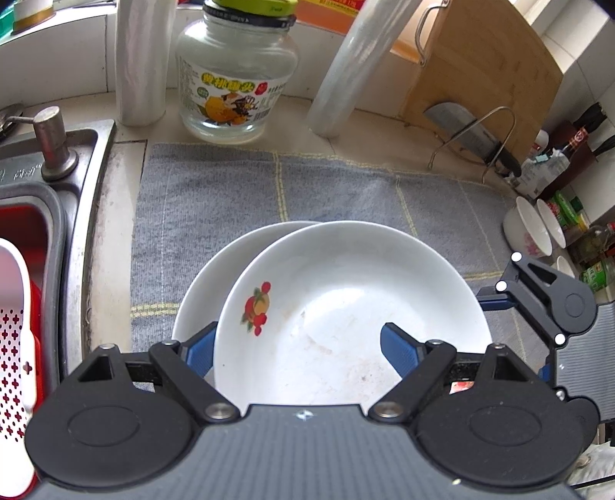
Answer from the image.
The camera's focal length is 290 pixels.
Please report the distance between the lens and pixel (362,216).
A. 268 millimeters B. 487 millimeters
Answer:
A
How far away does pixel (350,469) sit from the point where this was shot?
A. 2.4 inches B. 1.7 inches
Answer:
B
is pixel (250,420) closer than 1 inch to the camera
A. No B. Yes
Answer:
A
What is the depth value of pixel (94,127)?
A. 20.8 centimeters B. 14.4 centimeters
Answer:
A
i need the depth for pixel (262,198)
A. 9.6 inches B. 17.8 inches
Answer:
A
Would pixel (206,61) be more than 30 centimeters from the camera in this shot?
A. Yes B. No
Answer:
B
